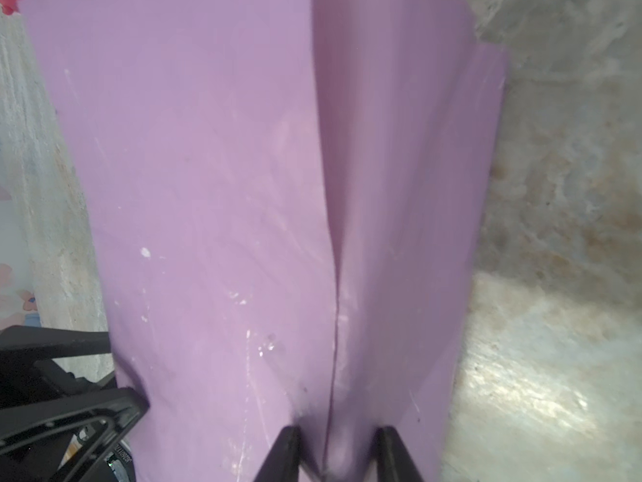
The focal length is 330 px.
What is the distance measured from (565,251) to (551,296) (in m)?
0.02

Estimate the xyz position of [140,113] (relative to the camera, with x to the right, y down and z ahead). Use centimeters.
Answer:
(-4.5, -3.0, 8.7)

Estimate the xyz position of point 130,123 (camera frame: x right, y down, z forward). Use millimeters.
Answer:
(-50, -29, 91)

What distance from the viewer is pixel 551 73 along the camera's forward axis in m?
0.10

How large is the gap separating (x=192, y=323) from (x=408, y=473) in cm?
7.6

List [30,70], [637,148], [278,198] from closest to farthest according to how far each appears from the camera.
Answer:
[278,198] < [637,148] < [30,70]

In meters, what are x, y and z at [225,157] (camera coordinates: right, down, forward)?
(-0.020, -0.016, 0.071)

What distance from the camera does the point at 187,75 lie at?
0.232 feet

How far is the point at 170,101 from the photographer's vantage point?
0.08 metres

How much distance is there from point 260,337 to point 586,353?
11.3cm

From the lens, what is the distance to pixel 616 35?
0.09 m

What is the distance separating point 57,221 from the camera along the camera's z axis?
393 millimetres

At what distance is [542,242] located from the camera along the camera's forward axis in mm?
111

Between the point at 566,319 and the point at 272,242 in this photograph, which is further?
the point at 566,319

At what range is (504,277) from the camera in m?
0.12

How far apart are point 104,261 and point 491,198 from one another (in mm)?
158

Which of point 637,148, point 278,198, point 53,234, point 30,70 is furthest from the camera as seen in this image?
point 53,234

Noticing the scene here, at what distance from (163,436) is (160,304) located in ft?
0.24

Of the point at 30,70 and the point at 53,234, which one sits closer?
the point at 30,70

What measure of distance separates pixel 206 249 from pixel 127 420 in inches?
4.40

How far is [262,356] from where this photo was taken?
0.09 m

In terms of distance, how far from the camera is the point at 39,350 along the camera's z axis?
0.557 feet

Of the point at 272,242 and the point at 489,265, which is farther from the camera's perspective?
the point at 489,265
